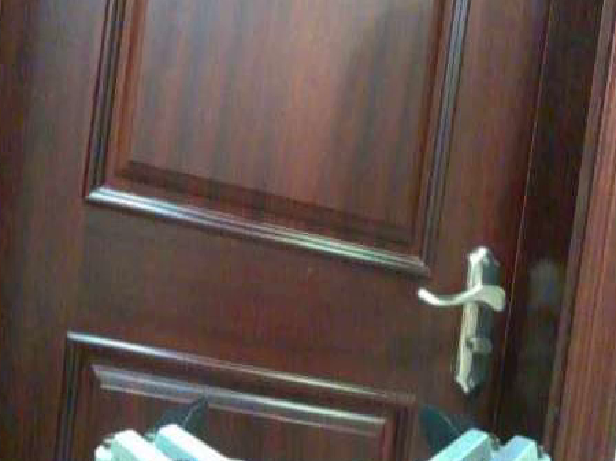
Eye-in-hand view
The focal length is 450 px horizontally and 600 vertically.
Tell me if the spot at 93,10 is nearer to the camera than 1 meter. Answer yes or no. yes
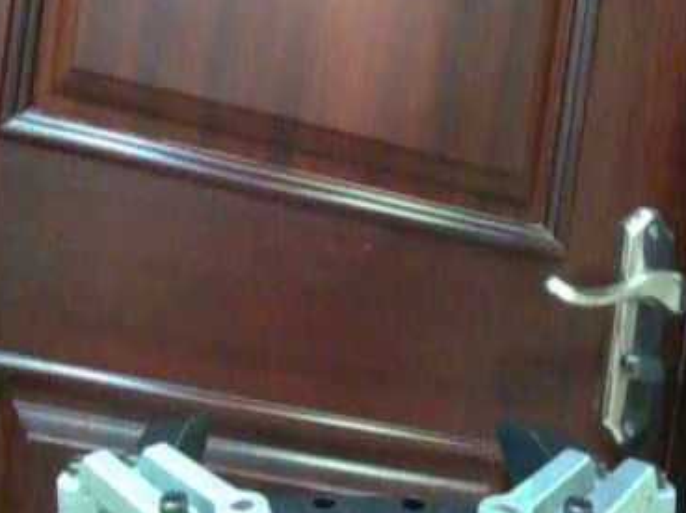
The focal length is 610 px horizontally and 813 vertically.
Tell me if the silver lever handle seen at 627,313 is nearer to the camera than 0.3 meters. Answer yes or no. no
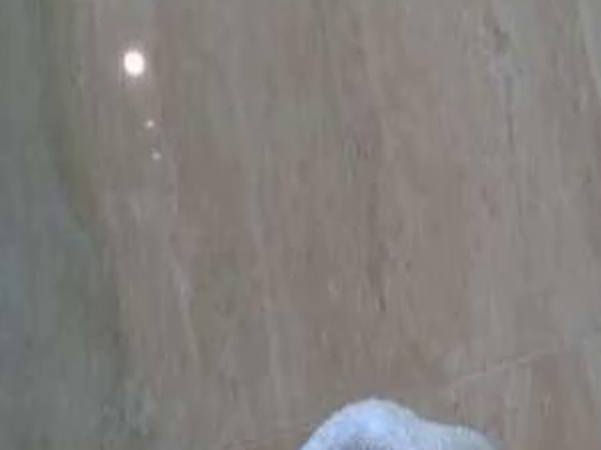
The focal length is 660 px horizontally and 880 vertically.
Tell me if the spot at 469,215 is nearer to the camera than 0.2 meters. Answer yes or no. no
